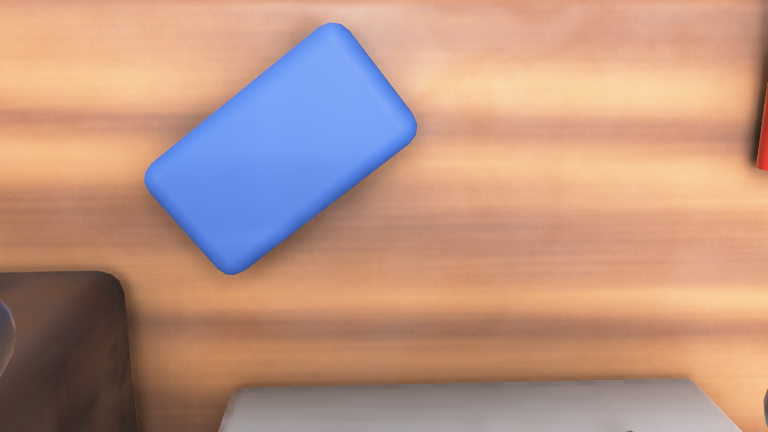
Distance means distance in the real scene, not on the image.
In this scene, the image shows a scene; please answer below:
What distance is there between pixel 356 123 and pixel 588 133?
10.6 cm

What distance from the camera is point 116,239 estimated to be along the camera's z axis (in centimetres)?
31.4

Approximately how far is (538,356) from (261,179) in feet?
0.508

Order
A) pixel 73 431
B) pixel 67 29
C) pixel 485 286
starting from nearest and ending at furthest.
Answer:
pixel 73 431 < pixel 67 29 < pixel 485 286

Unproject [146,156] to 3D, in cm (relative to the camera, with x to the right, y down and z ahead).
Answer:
(-10.1, -2.5, 30.5)

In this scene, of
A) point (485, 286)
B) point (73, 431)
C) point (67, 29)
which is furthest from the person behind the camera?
point (485, 286)

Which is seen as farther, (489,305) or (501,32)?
(489,305)

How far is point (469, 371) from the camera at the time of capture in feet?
1.101

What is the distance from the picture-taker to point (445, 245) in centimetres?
32.0

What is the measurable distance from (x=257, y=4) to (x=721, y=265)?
9.22 inches

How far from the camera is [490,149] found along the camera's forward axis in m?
0.310

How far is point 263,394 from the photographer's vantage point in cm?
32.4

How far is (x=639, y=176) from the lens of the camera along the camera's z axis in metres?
0.315

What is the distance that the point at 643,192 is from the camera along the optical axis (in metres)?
0.317

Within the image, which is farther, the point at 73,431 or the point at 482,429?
the point at 482,429

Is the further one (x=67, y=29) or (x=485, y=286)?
(x=485, y=286)

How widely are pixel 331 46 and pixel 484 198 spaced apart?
0.322 feet

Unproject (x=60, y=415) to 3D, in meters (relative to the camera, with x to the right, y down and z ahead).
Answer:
(-0.109, 0.067, 0.242)

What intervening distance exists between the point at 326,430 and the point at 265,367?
52 mm

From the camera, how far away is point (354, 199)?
31.3 cm

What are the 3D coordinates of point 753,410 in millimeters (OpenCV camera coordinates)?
(178, 94, 346)

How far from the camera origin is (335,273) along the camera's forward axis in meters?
0.321

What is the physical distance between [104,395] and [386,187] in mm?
142
